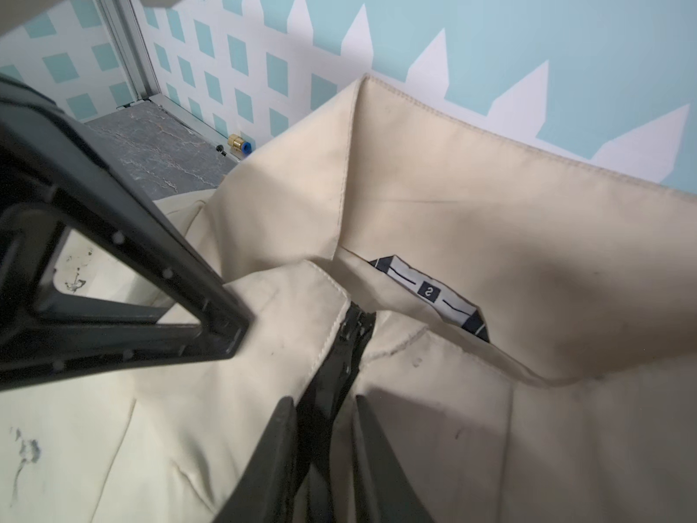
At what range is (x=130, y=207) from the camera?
0.249 ft

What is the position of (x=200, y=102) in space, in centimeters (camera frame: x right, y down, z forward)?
(-22.0, -21.8, 40.9)

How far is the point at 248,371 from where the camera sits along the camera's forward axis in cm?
10.6

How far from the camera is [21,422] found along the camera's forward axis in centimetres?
11.0

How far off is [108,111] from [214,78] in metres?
0.221

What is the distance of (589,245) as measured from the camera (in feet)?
0.425

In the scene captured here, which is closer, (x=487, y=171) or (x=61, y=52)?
(x=487, y=171)

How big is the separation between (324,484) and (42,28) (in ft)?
1.847

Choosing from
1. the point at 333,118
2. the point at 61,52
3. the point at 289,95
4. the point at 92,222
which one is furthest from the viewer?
the point at 61,52

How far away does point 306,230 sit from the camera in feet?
0.494

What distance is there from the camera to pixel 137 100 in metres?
0.450

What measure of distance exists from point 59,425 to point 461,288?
0.627ft

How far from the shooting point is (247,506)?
5.7 centimetres

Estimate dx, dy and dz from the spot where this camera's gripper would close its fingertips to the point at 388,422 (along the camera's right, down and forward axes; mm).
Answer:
(21, 4, 8)

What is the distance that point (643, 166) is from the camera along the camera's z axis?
0.568ft

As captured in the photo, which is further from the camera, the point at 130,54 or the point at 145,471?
the point at 130,54

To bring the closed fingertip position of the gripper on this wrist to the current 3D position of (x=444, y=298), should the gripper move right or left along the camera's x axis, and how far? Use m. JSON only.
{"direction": "right", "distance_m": 0.060}

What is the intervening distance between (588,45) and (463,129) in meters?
0.087

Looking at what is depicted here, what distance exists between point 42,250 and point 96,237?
0.018 m

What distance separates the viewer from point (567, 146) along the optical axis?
0.187 meters

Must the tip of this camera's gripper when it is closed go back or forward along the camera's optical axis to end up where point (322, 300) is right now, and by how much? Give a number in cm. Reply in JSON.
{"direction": "forward", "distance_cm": 3.0}

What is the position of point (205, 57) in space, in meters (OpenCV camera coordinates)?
(-0.181, -0.239, 0.348)

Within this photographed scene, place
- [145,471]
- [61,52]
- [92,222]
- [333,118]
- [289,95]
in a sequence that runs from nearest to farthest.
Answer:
1. [92,222]
2. [145,471]
3. [333,118]
4. [289,95]
5. [61,52]

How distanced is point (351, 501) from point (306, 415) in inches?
0.99

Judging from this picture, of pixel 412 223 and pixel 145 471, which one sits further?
pixel 412 223

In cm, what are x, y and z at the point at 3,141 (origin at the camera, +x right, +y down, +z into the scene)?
(-7.4, -2.4, 5.6)

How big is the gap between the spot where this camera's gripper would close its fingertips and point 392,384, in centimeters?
2.8
